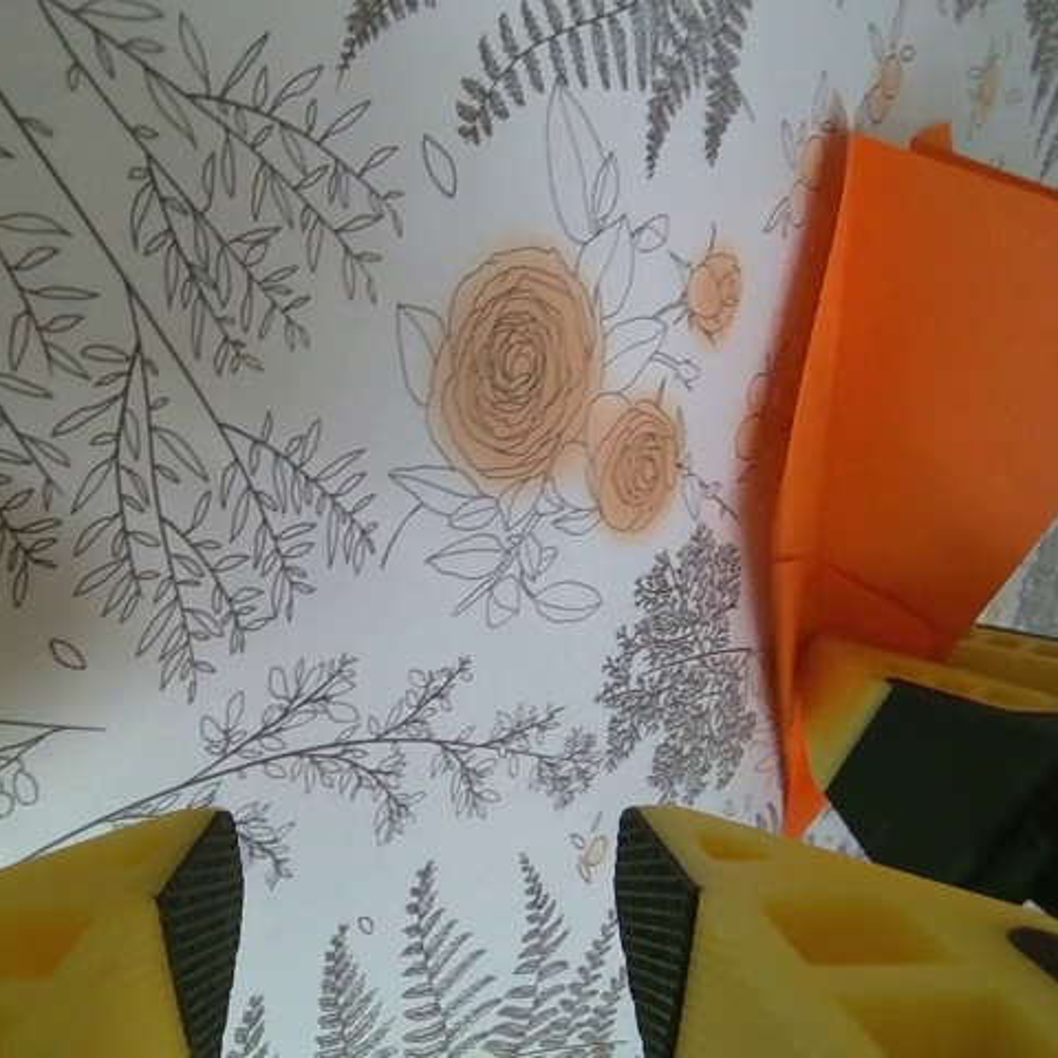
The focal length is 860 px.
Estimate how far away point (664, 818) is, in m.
0.08
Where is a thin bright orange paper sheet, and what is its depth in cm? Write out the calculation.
Location: (951, 417)
Endpoints: (786, 467), (1049, 523)
Size in the image = sqrt((1049 - 786)^2 + (523 - 467)^2) = 269 px
True size ≈ 6.3 cm
Distance = focal length * true size / size in the image = 860 * 6.3 / 269 = 20.1 cm
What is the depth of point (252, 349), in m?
0.11
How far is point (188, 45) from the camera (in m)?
0.10
